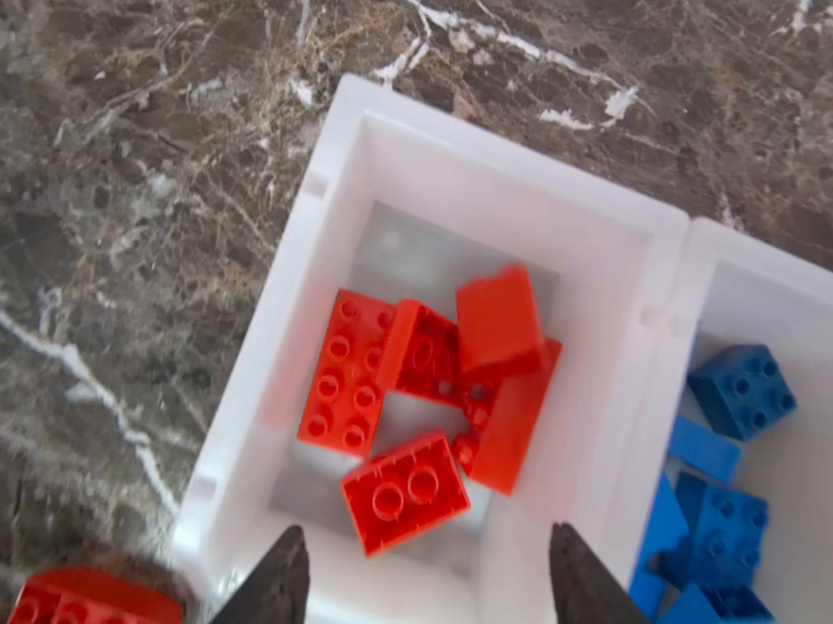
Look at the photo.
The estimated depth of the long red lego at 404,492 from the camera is 17.7 cm.
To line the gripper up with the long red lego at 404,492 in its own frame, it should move 1.0 cm to the left and 5.6 cm down.
